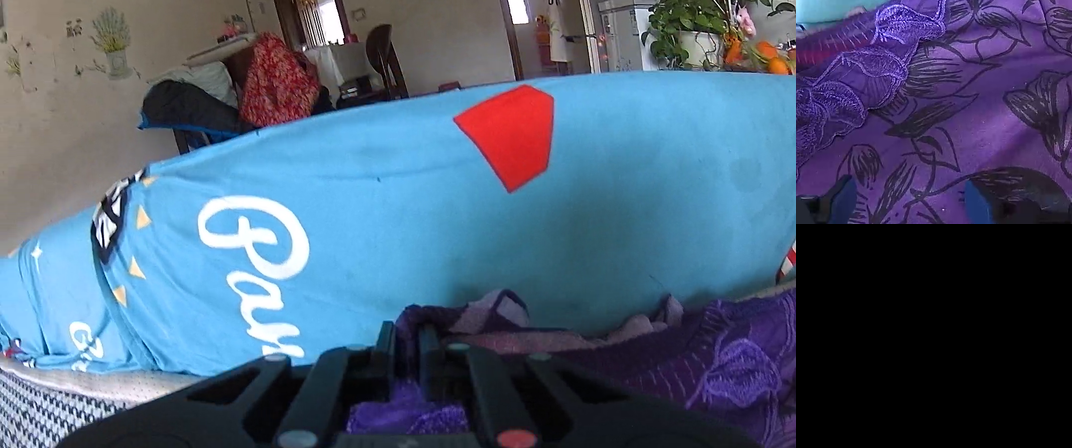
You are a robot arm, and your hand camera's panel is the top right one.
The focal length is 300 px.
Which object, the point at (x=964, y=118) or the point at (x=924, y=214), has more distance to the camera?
The point at (x=964, y=118) is deeper.
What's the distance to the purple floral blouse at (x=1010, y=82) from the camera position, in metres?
Its depth is about 0.189 m.
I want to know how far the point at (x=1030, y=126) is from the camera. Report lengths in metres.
It's roughly 0.165 m from the lens.
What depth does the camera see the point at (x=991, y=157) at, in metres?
Its depth is about 0.169 m.
